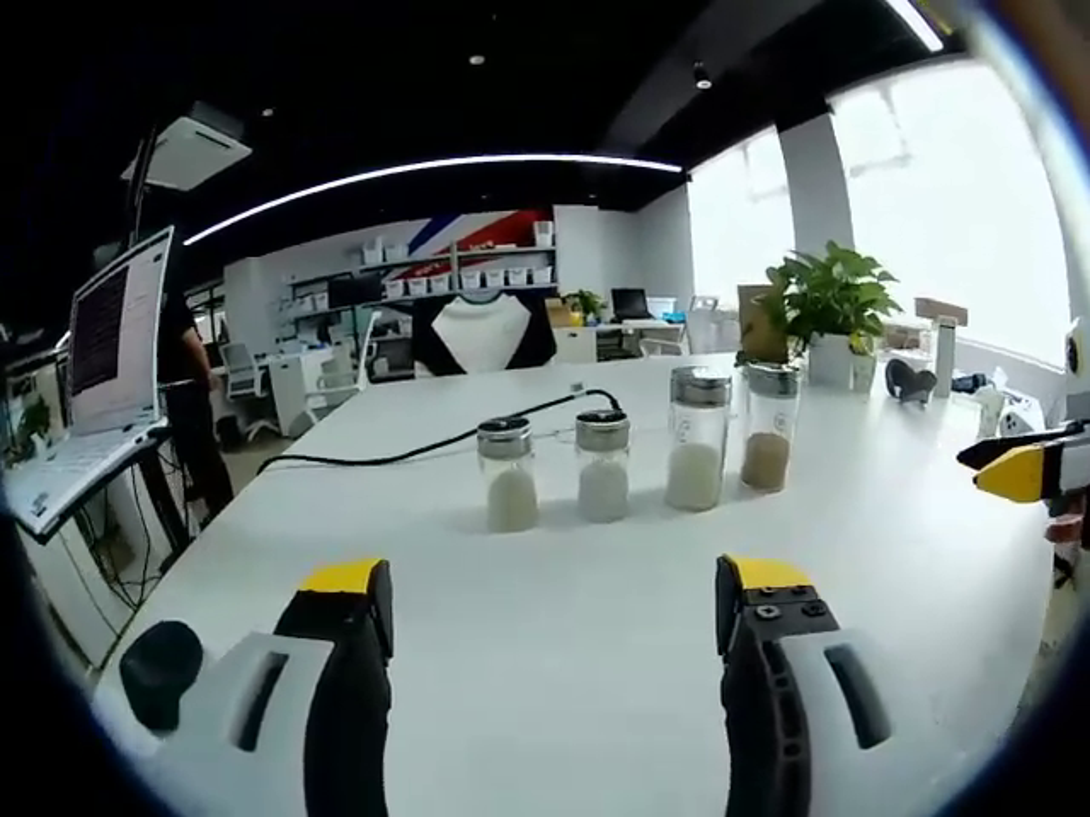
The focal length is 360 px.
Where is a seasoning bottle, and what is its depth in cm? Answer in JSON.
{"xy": [600, 429], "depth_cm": 27.6}
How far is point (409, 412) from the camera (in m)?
0.655
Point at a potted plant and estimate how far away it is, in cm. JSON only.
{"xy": [830, 298], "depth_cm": 62.8}
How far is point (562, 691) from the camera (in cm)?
13.9
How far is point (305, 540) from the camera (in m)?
0.254
